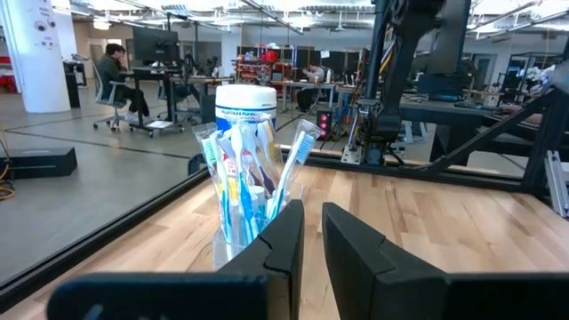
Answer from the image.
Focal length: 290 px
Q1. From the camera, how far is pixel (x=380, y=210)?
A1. The range from the camera to pixel (x=380, y=210) is 55.6 cm.

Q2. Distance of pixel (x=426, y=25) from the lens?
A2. Measured from the camera, pixel (x=426, y=25) is 56.7 cm away.

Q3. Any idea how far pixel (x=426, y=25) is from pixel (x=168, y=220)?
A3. Measured in 3D, the distance from pixel (x=426, y=25) to pixel (x=168, y=220) is 60.4 cm.

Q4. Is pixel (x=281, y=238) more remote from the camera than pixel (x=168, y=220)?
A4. No.

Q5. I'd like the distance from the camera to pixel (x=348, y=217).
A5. The range from the camera to pixel (x=348, y=217) is 9.0 cm.

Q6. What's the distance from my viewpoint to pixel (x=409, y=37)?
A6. Along the camera's viewing axis, pixel (x=409, y=37) is 57.8 cm out.

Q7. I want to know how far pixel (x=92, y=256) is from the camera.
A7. Along the camera's viewing axis, pixel (x=92, y=256) is 37.1 cm out.

